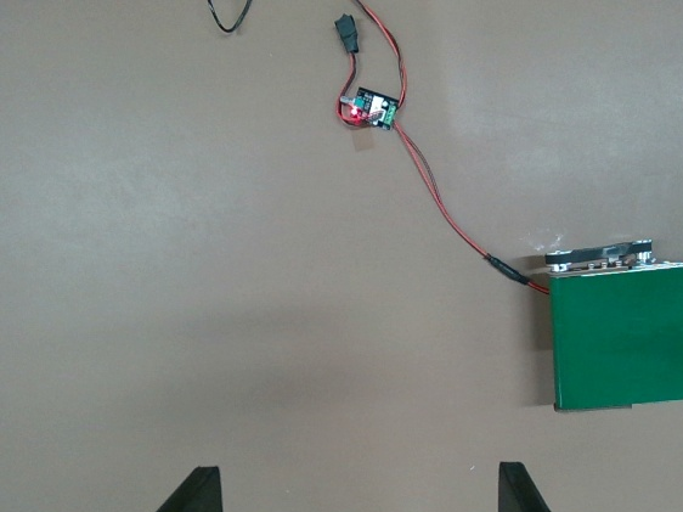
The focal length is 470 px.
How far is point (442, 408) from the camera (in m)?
0.60
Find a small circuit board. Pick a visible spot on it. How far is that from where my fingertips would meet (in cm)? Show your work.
Where the fingertips would meet: pixel (363, 475), depth ≈ 16.4 cm
Small circuit board: pixel (377, 108), depth ≈ 53.2 cm
Forward = object depth - fingertip depth = 53.2 - 16.4 = 36.8 cm
Right of the fingertips ≈ -0.7 cm
Down from the fingertips ≈ -27.5 cm
Total distance = sqrt(forward^2 + right^2 + down^2) = sqrt(36.8^2 + (-0.7)^2 + (-27.5)^2) = 45.9 cm
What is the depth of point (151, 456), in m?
0.64
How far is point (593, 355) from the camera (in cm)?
50.9
